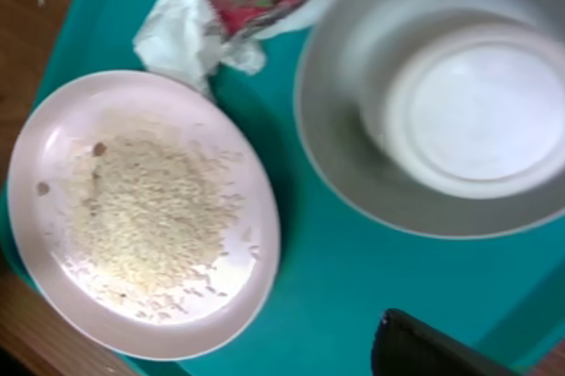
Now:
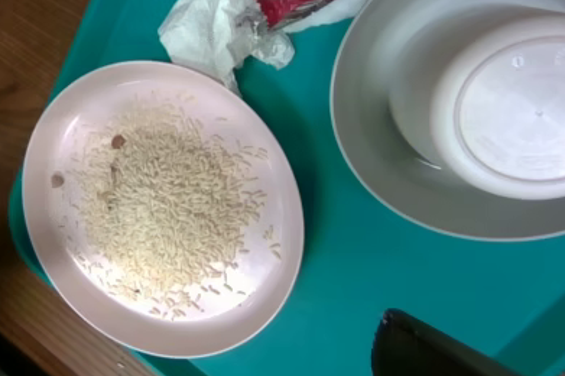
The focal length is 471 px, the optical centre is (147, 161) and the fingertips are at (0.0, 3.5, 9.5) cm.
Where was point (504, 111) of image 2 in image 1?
[447, 115]
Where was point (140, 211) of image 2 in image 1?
[122, 217]
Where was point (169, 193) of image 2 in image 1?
[150, 198]
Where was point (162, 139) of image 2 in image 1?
[141, 146]
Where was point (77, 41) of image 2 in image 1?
[56, 52]
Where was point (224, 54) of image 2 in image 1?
[195, 62]
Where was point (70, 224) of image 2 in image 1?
[56, 231]
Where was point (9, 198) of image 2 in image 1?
out of view
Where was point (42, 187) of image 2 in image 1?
[28, 195]
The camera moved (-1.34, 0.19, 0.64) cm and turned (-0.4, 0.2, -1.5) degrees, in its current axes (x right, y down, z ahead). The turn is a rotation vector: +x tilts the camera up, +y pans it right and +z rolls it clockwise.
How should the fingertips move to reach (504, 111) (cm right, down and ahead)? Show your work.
Match in image 1: (447, 115)
Lens distortion: small
Without the rotation = (447, 115) rotated by (0.4, -0.2, 1.5) degrees = (446, 120)
Shift in x = 446 − 504 = -58 px
Pixels from centre = 446 − 147 = 299 px
Depth = (focal length × move right − pixels from centre × move ahead) / shift = (471 × (-1.34) − 299 × 0.64) / (-58) = (-631.14 − 191.36) / (-58) = -822.5 / (-58) = 14.2 cm
Right of the camera = (x − centre x) × depth / focal length = (504 − 147) × 14.2 / 471 = 10.8 cm
Down from the camera = (y − centre y) × depth / focal length = (111 − 161) × 14.2 / 471 = -1.5 cm
Offset = (right, down, depth) − fingertips = (10.8, -1.5, 14.2) − (0.0, 3.5, 9.5) = (10.8, -5.0, 4.7) cm
Would closing now pinch that exact spot? no
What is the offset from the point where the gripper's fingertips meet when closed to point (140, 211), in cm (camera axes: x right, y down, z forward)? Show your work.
Match in image 1: (122, 217)
Lens distortion: small
Without the rotation = (122, 217) rotated by (0.4, -0.2, 1.5) degrees = (119, 213)
Shift in x = 119 − 140 = -21 px
Pixels from centre = 119 − 147 = -28 px
Depth = (focal length × move right − pixels from centre × move ahead) / shift = (471 × (-1.34) − (-28) × 0.64) / (-21) = (-631.14 − (-17.92)) / (-21) = -613.22 / (-21) = 29.2 cm
Right of the camera = (x − centre x) × depth / focal length = (140 − 147) × 29.2 / 471 = -0.4 cm
Down from the camera = (y − centre y) × depth / focal length = (211 − 161) × 29.2 / 471 = 3.1 cm
Offset = (right, down, depth) − fingertips = (-0.4, 3.1, 29.2) − (0.0, 3.5, 9.5) = (-0.4, -0.4, 19.7) cm
Would closing now pinch that exact spot? no
